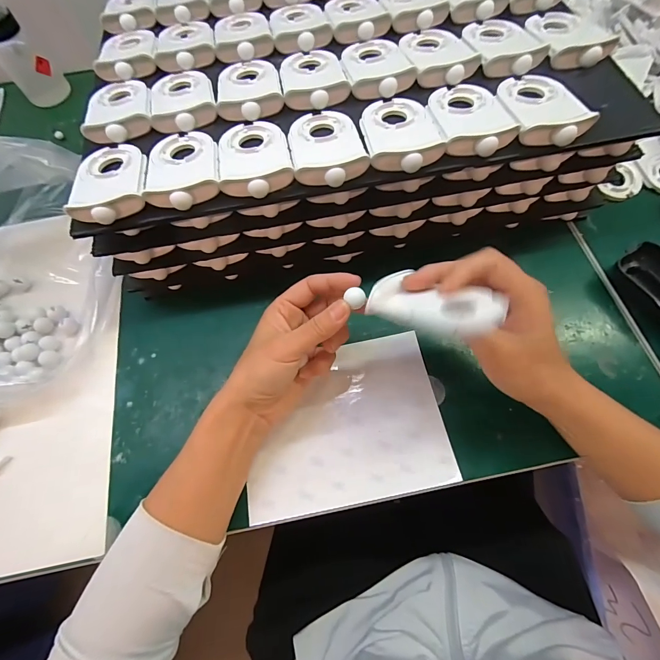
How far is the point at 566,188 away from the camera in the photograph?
0.338 meters

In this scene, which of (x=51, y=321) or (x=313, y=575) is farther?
(x=313, y=575)

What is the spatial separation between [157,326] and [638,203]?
1.792 ft

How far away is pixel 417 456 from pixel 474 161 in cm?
24.5

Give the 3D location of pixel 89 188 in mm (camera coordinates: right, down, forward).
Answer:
(-196, -115, 287)

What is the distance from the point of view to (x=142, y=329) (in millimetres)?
368

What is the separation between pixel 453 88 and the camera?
31.0cm

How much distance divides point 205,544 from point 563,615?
1.163 feet

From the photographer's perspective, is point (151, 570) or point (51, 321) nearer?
point (151, 570)

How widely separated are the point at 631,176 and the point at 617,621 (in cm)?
94.7

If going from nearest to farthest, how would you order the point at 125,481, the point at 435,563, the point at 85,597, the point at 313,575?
the point at 85,597, the point at 125,481, the point at 435,563, the point at 313,575

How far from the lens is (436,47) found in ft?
1.091

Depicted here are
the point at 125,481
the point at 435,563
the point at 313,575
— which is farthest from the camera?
the point at 313,575

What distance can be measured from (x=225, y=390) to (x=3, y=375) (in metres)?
0.232

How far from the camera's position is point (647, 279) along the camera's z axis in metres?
0.348

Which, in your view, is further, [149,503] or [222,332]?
[222,332]

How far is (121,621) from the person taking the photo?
0.222 m

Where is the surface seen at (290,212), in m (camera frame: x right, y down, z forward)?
(-0.034, -0.101, 0.304)

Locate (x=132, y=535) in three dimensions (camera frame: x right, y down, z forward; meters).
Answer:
(-0.135, 0.140, 0.241)

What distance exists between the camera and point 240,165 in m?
0.283

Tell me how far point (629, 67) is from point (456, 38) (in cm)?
25.2

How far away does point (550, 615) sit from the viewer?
340 mm

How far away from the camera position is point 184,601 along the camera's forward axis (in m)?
0.236
